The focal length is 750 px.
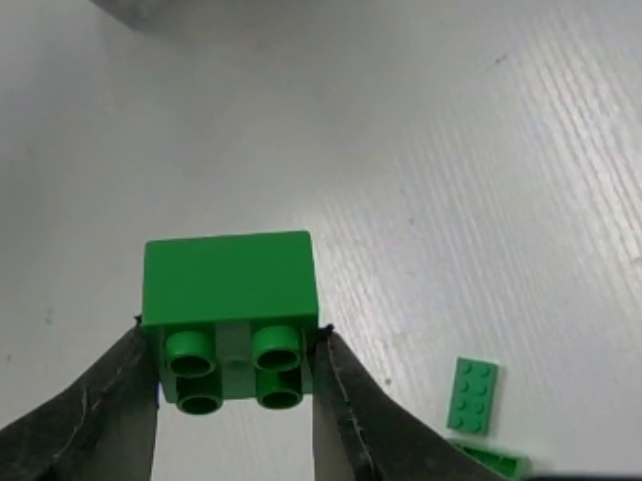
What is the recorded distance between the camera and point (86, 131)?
47.3cm

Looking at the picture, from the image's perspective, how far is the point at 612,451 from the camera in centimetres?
31.0

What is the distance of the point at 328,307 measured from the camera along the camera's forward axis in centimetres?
37.6

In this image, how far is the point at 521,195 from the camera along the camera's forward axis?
34.8cm

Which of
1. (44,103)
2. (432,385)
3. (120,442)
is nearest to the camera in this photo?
(120,442)

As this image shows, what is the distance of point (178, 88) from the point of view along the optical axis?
447 mm

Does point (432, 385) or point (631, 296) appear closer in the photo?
point (631, 296)

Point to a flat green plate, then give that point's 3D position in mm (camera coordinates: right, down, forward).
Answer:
[472, 396], at (65, 68, 329)

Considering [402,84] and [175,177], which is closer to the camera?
[402,84]

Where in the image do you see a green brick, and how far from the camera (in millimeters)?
(230, 286), 135 millimeters

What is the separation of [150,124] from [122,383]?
1.185 ft

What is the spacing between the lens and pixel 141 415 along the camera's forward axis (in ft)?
0.404

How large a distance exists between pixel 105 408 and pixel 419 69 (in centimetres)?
31.5

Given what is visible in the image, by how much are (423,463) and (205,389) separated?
0.068 metres

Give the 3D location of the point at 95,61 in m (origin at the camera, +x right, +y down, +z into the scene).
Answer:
(-0.150, -0.119, 0.483)

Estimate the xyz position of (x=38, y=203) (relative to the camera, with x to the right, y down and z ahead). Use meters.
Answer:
(-0.186, -0.024, 0.477)

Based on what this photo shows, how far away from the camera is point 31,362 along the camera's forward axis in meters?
0.450

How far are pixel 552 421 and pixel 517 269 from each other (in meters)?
0.067

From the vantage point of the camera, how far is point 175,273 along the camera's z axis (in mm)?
136
